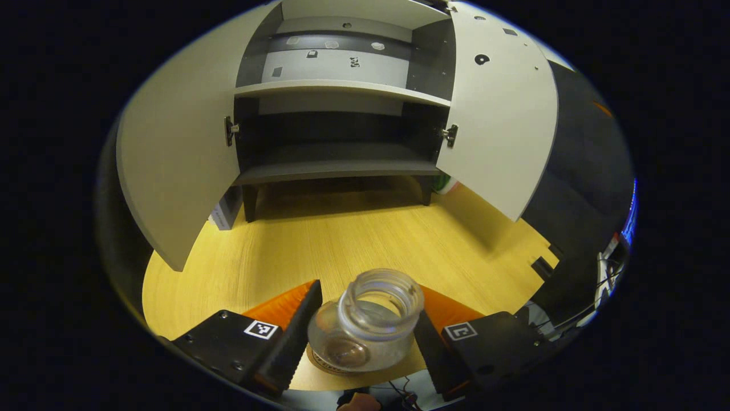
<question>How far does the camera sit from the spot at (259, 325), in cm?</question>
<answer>~6.6 cm</answer>
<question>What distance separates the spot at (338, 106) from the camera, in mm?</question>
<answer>~475 mm</answer>
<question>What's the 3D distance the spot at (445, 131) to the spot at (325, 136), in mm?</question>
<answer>~358 mm</answer>
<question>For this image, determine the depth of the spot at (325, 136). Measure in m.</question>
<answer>~0.527 m</answer>
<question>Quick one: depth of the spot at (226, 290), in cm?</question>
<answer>~20.3 cm</answer>
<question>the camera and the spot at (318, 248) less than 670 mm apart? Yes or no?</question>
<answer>yes</answer>
